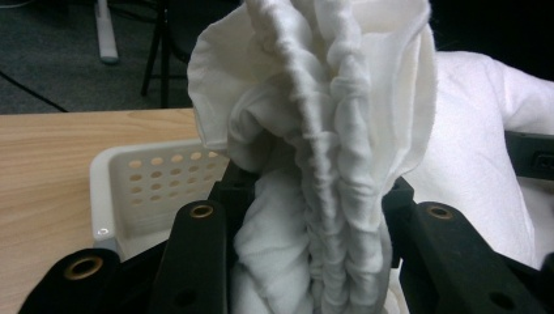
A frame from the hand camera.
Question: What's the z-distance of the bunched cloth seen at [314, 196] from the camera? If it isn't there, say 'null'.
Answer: about 6.8 cm

